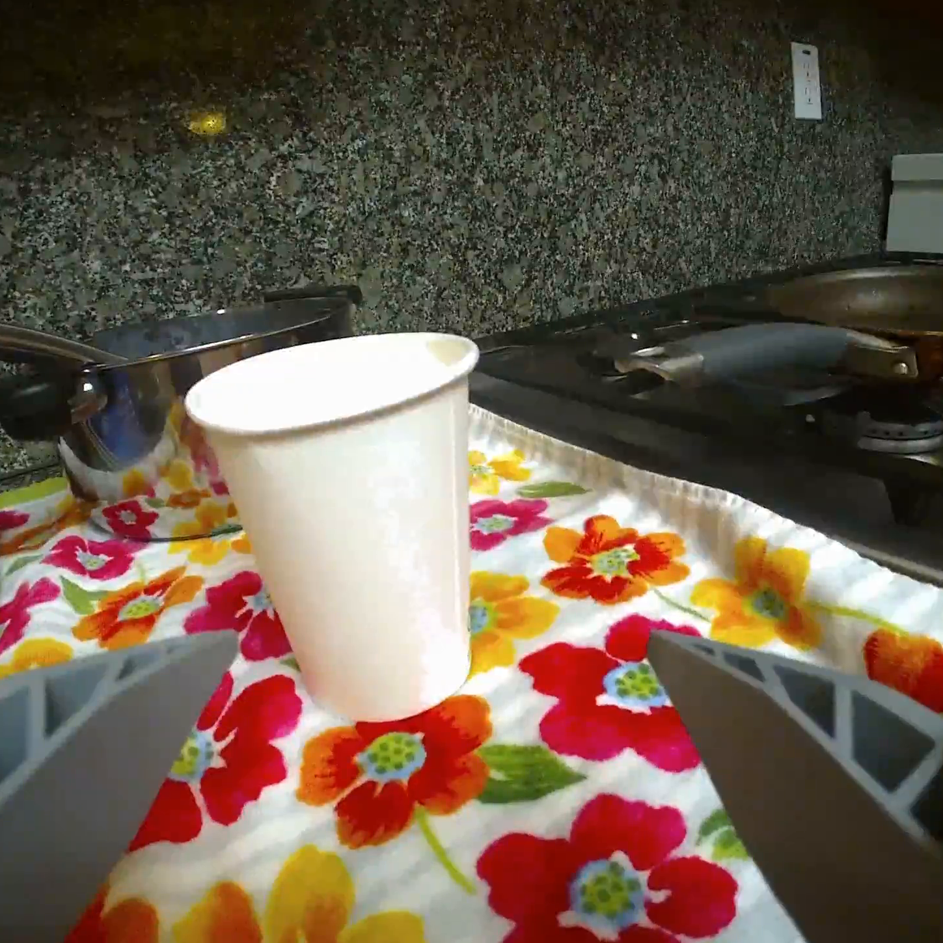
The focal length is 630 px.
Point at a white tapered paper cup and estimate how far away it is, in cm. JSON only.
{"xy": [339, 442], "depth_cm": 14.9}
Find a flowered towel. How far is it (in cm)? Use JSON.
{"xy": [495, 899], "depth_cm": 13.1}
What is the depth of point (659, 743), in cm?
16.8
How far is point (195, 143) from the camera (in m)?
0.518
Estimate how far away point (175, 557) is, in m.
0.320
